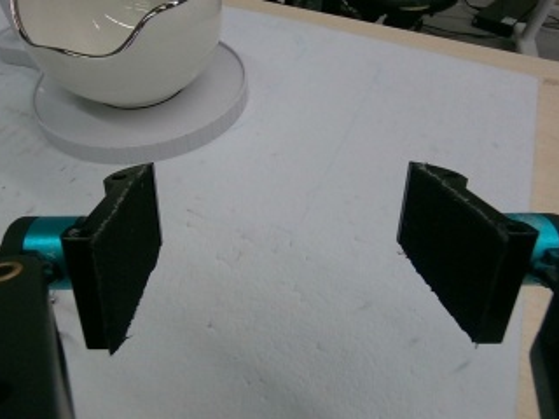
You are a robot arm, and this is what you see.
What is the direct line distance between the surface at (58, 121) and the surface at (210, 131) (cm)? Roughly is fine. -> Around 11 cm, point to point.
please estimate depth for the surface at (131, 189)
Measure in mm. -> I'd estimate 91 mm.
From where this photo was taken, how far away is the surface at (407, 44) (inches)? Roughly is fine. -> Its depth is about 16 in.
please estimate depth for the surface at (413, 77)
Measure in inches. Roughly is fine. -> Close to 13 in.
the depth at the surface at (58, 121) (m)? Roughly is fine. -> Roughly 0.26 m from the viewpoint.
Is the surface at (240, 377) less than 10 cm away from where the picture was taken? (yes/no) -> No.
